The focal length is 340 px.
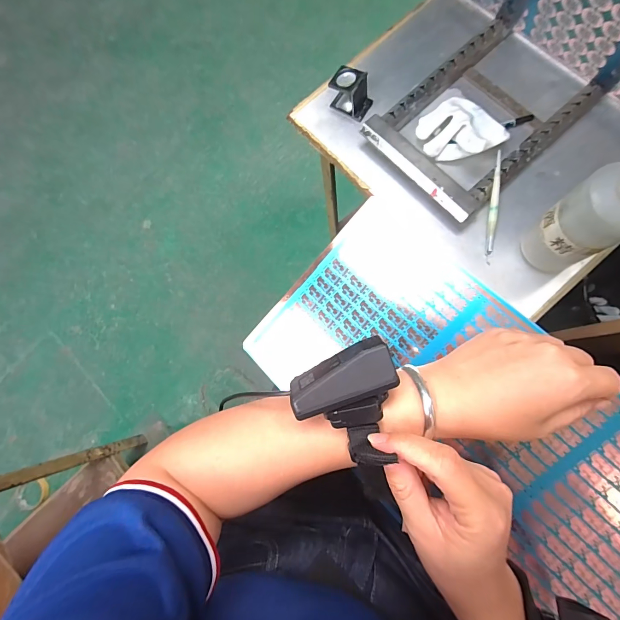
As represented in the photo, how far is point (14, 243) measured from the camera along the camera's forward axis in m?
1.105

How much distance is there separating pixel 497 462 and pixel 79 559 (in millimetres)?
355

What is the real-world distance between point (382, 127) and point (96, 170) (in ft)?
3.483

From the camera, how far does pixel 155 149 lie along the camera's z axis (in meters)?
1.133

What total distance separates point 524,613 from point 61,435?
3.765ft

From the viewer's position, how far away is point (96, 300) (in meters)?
1.060

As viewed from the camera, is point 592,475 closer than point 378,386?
No

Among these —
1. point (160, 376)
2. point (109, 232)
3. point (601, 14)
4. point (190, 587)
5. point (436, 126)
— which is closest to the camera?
point (190, 587)

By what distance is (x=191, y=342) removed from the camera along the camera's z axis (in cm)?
100.6

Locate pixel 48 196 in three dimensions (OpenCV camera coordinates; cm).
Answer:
(-86.1, -37.4, 112.5)

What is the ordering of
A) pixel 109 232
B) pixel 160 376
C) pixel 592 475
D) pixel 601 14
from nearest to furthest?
pixel 592 475 → pixel 601 14 → pixel 160 376 → pixel 109 232

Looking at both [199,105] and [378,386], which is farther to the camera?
[199,105]

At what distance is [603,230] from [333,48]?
1.181 meters

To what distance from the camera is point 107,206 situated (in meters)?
1.113

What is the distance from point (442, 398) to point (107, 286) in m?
1.109

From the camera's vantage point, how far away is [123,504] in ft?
0.676

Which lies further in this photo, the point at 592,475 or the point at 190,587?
the point at 592,475

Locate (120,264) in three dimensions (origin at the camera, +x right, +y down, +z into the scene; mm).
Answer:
(-594, -142, 1069)

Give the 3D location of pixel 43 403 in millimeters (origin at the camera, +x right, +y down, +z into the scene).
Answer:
(-787, 277, 1009)

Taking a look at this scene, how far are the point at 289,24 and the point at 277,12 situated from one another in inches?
2.58

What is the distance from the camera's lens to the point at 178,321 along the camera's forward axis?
102.1cm

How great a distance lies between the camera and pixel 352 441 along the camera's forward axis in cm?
23.2

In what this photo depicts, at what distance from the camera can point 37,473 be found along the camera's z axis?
628 millimetres
